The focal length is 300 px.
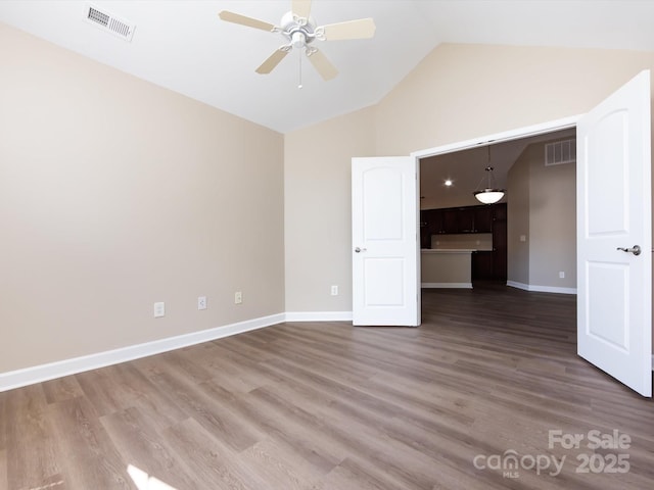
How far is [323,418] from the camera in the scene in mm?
1621

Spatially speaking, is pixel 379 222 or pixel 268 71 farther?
pixel 379 222

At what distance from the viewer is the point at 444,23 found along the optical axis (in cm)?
289

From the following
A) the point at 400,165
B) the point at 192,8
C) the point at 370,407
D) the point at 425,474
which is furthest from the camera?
the point at 400,165

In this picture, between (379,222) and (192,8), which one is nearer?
(192,8)

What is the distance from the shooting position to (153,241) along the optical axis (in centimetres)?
269

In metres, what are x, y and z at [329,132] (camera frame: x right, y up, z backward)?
(0.03, 1.45, -3.82)

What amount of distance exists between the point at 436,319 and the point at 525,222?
3.88 metres

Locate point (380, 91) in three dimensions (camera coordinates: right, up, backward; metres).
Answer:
(0.66, 1.90, -3.65)

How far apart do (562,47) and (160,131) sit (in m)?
3.60

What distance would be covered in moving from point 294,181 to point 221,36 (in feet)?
5.70

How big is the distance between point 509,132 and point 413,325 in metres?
2.21

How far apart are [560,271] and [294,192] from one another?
537cm

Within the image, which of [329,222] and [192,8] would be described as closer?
[192,8]

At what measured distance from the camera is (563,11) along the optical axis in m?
2.20

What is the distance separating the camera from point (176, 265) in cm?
284

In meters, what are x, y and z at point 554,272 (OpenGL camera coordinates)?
(4.42, -0.53, -5.76)

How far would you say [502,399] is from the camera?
5.89ft

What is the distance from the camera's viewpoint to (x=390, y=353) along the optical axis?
260 cm

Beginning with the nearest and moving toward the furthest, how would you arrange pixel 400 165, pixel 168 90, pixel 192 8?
pixel 192 8
pixel 168 90
pixel 400 165

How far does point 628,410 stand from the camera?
1652 mm

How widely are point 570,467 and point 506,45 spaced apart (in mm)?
3301

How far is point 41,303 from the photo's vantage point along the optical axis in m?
2.13
